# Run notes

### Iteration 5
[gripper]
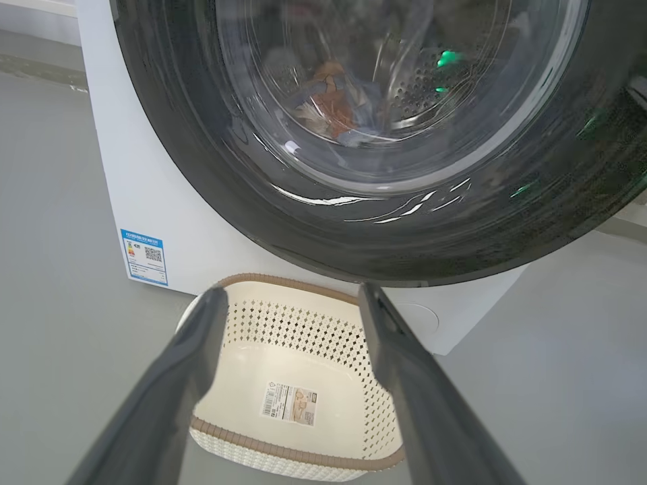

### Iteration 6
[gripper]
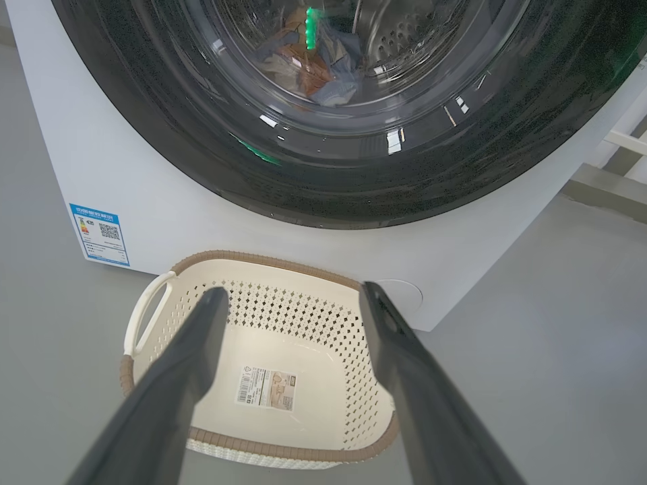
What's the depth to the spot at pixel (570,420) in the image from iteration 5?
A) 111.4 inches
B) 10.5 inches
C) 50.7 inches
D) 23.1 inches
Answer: D) 23.1 inches

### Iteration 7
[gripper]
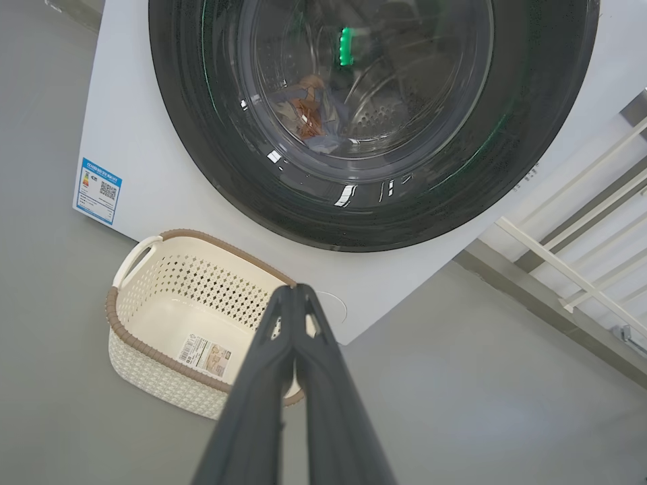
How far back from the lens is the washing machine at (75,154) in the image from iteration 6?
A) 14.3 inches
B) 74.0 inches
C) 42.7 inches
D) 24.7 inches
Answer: A) 14.3 inches
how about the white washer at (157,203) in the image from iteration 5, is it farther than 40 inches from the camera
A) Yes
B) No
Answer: B) No

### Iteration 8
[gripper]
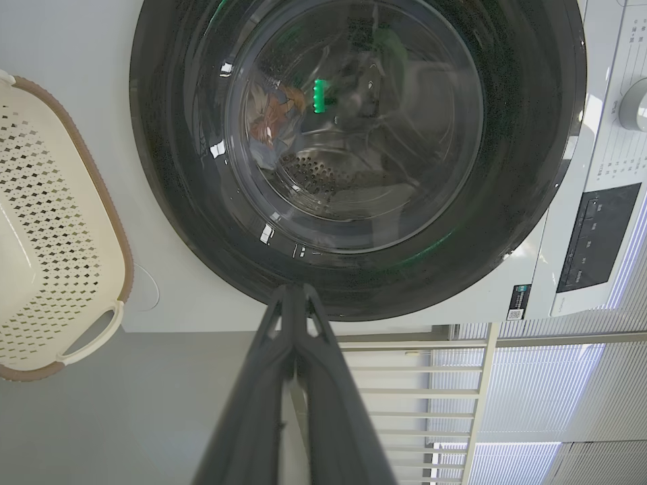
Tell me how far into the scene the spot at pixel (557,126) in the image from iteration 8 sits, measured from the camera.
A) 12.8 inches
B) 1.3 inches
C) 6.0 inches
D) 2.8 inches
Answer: A) 12.8 inches
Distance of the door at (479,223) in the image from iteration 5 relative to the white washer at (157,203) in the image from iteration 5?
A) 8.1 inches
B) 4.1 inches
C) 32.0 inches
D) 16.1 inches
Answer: D) 16.1 inches
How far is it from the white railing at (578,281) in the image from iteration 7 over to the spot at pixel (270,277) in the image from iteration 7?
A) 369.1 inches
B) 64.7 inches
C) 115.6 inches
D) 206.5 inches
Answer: B) 64.7 inches
